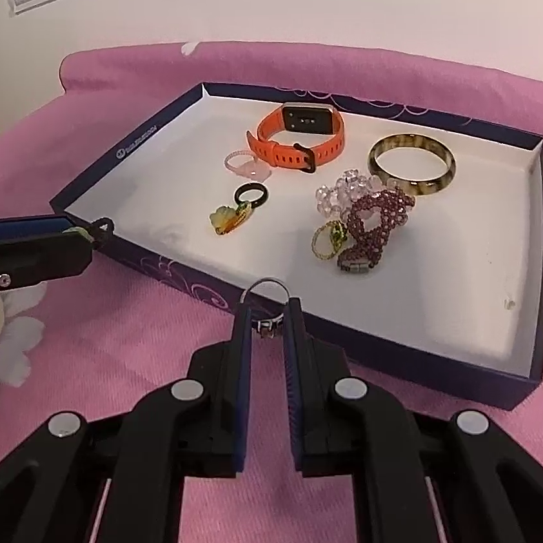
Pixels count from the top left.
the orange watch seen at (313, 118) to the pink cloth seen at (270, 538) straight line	27.4 centimeters
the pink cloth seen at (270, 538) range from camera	11.5 centimeters
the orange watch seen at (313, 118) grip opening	7.2 centimeters
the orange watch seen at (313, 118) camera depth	30.0 centimeters
